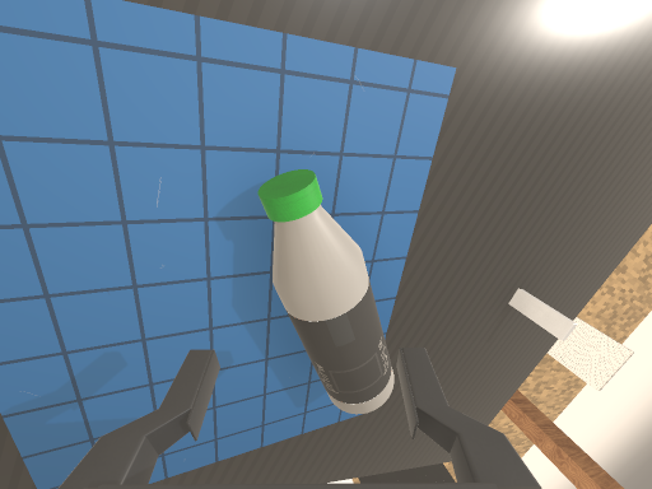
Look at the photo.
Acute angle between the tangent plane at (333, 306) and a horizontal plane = 9 deg
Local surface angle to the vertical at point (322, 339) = 54 deg
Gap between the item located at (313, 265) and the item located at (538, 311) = 17.4 cm
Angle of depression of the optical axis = 54 deg
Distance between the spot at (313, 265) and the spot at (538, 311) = 28.1 cm
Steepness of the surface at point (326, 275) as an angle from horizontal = 23 deg
